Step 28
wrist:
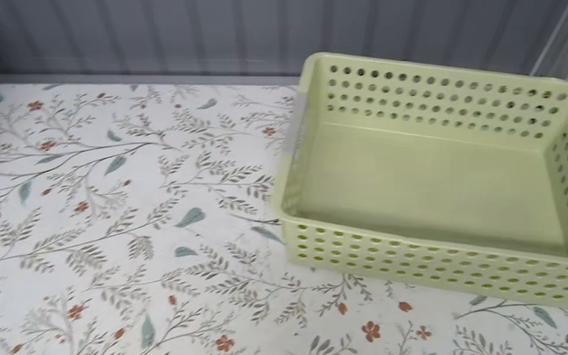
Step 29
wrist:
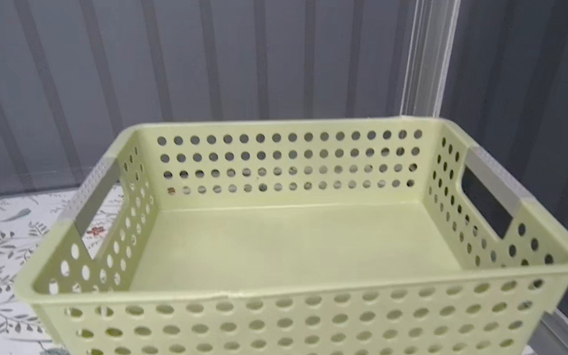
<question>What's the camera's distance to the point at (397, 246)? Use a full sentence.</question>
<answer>The distance between the lens and the point at (397, 246) is 33.7 centimeters.</answer>
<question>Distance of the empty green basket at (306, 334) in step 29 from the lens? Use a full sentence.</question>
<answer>By my estimate, the empty green basket at (306, 334) in step 29 is 20.5 centimeters from the camera.</answer>
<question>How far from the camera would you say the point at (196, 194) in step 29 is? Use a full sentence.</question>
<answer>From the lens, the point at (196, 194) in step 29 is about 38.6 centimeters away.</answer>
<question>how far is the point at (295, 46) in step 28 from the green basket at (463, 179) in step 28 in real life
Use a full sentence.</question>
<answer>A straight line from the green basket at (463, 179) in step 28 to the point at (295, 46) in step 28 would be 27.5 centimeters long.</answer>
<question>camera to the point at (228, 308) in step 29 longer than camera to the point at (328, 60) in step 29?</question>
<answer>No</answer>
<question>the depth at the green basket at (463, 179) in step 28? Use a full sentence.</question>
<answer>The green basket at (463, 179) in step 28 has a depth from the camera of 42.5 centimeters.</answer>
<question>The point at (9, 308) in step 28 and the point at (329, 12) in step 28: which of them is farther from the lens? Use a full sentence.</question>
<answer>Given the point at (9, 308) in step 28 and the point at (329, 12) in step 28, the farther one from the lens is the point at (329, 12) in step 28.</answer>
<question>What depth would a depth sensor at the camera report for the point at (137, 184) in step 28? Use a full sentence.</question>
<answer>The picture puts the point at (137, 184) in step 28 at a depth of 43.8 centimeters.</answer>
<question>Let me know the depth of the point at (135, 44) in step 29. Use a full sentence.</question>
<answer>The depth of the point at (135, 44) in step 29 is 43.8 centimeters.</answer>
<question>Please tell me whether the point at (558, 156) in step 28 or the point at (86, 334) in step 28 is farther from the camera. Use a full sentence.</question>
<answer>Seen from the camera, of the point at (558, 156) in step 28 and the point at (86, 334) in step 28 the further one is the point at (558, 156) in step 28.</answer>
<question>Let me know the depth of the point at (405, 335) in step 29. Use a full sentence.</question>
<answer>Relative to the camera, the point at (405, 335) in step 29 sits at a depth of 20.9 centimeters.</answer>
